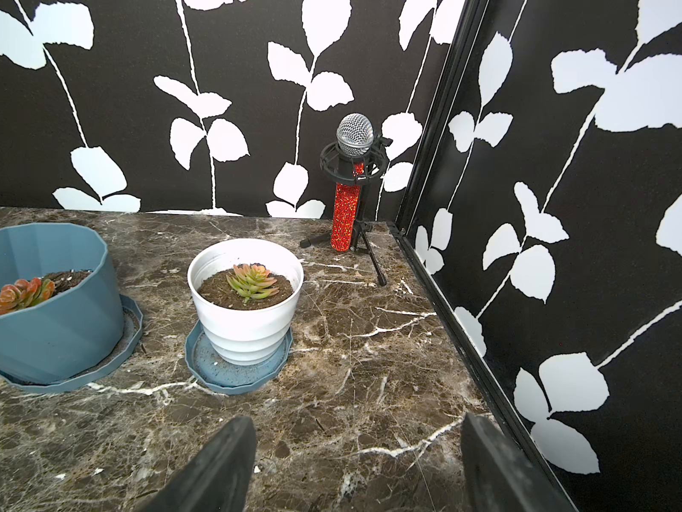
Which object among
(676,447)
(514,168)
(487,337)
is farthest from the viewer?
(487,337)

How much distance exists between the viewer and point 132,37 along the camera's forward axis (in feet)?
1.552

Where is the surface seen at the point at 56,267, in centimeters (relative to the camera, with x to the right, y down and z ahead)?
(-34.9, 1.4, 36.9)

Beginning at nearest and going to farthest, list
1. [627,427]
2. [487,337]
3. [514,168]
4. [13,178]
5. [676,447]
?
[676,447] → [627,427] → [514,168] → [487,337] → [13,178]

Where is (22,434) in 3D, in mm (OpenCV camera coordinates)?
(-319, 167, 298)

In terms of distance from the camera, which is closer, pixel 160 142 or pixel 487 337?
pixel 487 337

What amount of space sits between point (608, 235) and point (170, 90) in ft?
2.280

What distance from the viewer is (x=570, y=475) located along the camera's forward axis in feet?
1.210

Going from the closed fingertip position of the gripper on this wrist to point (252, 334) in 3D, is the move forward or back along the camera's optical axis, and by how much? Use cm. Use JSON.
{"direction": "forward", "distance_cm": 23.4}

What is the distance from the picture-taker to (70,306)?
0.287m

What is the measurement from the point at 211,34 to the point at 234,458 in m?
0.595

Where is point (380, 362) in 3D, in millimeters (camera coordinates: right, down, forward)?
(60, 151, 426)

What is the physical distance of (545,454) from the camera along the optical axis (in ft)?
1.321

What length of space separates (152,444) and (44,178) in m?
0.536

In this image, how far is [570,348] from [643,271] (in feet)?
0.420

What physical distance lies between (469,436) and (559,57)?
51.3 cm

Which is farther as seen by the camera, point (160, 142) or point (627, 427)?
point (160, 142)

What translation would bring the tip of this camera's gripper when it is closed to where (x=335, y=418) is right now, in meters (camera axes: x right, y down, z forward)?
(-0.011, 0.138, 0.263)

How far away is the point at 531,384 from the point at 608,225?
243 millimetres

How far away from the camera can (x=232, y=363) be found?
37.3 cm

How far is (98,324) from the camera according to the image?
1.070 feet

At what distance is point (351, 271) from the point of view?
574mm

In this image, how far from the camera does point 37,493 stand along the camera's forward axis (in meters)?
0.267

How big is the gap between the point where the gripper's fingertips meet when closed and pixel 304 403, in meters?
0.302

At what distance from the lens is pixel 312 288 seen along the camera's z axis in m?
0.520

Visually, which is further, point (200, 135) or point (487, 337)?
point (200, 135)

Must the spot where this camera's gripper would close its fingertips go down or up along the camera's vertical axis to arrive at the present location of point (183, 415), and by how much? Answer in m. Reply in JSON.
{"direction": "down", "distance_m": 0.118}
